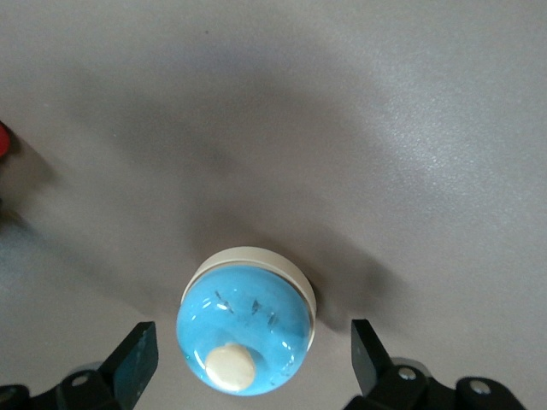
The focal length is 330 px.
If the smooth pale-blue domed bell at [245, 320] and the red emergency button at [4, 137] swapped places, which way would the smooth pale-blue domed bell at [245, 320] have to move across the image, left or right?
Left
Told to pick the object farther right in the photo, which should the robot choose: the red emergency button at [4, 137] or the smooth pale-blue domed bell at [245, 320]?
The smooth pale-blue domed bell
